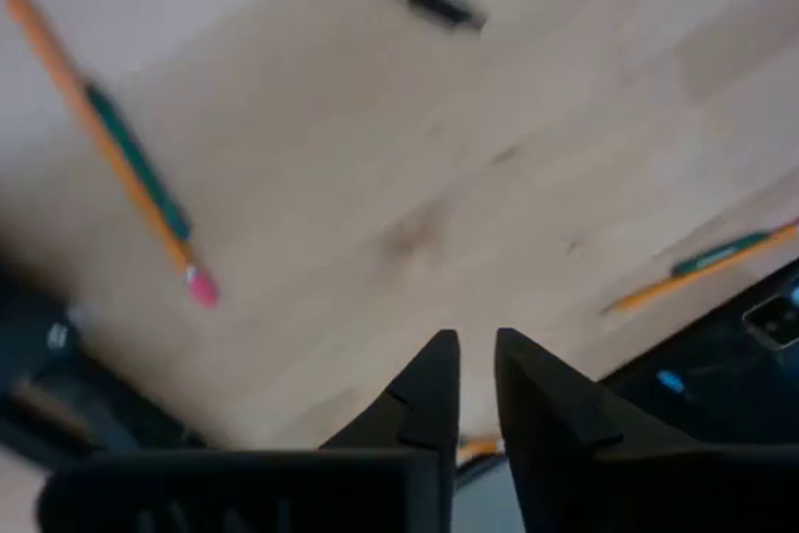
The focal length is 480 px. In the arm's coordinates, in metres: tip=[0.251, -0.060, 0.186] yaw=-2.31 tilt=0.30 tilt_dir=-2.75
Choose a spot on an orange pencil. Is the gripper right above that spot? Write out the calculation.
Orange pencil: pixel (130, 178)
Spot straight below the gripper: (356, 156)
Error right in the picture ≈ -0.121 m
Error up in the picture ≈ -0.004 m
Picture right, in the arm's axes = (cos(yaw), sin(yaw)) = (cos(-2.31), sin(-2.31)) = (-0.674, -0.739)
Picture up, in the arm's axes = (-sin(yaw), cos(yaw)) = (0.739, -0.674)
Move = error right × picture right + error up × picture up = -0.121 × (-0.674, -0.739) + (-0.004) × (0.739, -0.674) = (0.079, 0.092) m
Goal = tip + move = (0.251, -0.060) + (0.079, 0.092) = (0.330, 0.032) m
Length of the move = √(0.079² + 0.092²) = 0.121 m
Lined up (within 0.02 m)? 0.121 ≥ 0.02, so no
